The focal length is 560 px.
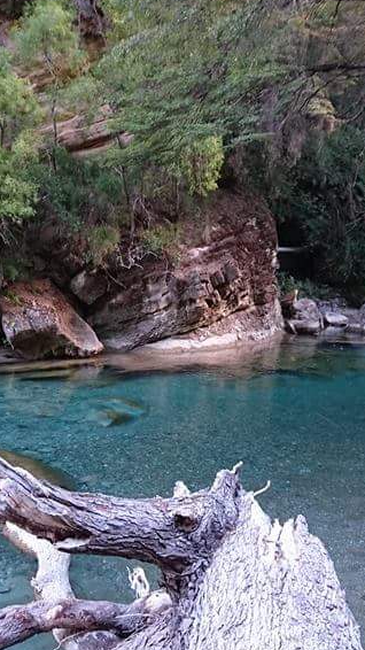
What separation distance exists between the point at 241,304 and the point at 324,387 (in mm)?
5586

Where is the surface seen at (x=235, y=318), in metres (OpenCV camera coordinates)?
(1.38, -0.12, 14.71)

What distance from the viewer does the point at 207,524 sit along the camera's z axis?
265 centimetres

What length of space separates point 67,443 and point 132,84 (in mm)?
6415

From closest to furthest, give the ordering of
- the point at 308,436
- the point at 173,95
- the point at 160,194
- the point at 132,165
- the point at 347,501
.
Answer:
the point at 347,501
the point at 308,436
the point at 173,95
the point at 132,165
the point at 160,194

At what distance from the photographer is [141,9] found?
7375mm

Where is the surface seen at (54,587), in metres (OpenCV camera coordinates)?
(-0.71, 1.46, 2.94)

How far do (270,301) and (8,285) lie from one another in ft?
24.1

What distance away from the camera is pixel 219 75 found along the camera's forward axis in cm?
780

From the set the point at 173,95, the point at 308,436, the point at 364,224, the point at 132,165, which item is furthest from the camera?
the point at 364,224

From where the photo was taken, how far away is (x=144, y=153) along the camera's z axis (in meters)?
9.97

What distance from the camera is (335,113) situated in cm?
1450

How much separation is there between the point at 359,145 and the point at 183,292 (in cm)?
958

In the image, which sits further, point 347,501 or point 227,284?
point 227,284

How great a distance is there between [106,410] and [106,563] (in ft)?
13.1

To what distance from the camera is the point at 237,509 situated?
2879 mm

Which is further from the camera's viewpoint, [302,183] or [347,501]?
[302,183]

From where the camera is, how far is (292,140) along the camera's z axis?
13339mm

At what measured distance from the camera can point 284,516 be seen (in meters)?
4.63

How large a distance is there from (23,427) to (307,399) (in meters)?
4.41

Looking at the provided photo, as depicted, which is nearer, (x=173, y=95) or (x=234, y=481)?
(x=234, y=481)

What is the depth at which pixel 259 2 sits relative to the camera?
6688 mm

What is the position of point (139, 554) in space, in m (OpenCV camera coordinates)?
(-0.20, 1.08, 2.51)
